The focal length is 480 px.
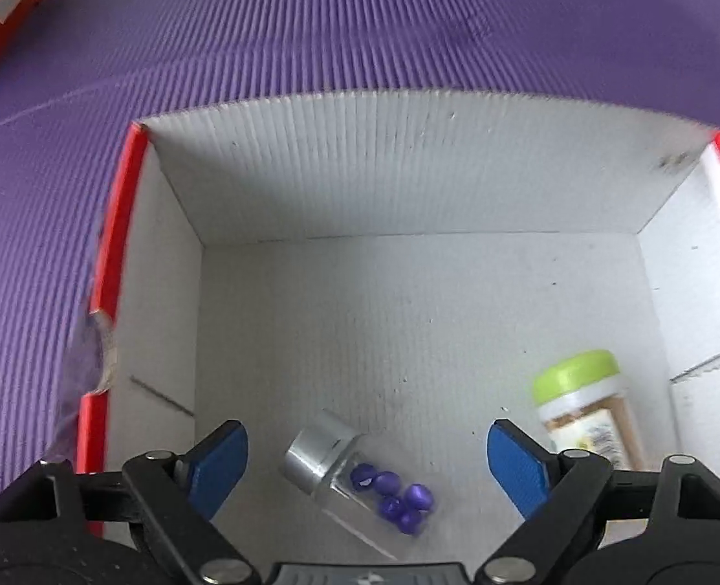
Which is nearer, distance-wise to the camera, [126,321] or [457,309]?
[126,321]

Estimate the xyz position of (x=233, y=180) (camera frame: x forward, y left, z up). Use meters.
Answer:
(0.218, 0.059, 0.053)

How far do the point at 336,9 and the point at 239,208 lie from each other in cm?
33.1

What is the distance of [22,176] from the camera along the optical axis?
353 mm

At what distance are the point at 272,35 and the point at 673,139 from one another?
378mm

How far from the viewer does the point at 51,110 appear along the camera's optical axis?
0.396m

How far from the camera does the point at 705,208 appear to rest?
0.200 metres

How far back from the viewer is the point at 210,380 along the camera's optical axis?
0.240m

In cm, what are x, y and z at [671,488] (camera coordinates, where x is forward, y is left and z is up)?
(7.3, -6.0, -3.7)

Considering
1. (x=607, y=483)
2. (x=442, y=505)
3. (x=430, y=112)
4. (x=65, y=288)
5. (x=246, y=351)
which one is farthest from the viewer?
(x=65, y=288)

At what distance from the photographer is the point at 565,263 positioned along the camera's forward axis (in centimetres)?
26.8

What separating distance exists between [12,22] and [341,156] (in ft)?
2.385

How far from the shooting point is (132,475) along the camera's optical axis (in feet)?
0.277

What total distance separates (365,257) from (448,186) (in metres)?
0.063

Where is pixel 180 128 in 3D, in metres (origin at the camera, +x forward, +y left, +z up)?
(0.184, 0.074, 0.068)

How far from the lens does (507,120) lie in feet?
0.629

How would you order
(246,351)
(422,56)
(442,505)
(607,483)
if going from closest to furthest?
(607,483) < (442,505) < (246,351) < (422,56)

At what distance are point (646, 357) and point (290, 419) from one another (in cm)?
20.2

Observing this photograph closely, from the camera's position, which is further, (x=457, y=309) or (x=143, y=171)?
(x=457, y=309)

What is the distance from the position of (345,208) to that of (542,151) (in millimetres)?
103

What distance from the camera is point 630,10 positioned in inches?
18.30

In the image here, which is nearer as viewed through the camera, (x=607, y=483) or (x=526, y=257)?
(x=607, y=483)

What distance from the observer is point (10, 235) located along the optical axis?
12.55 inches
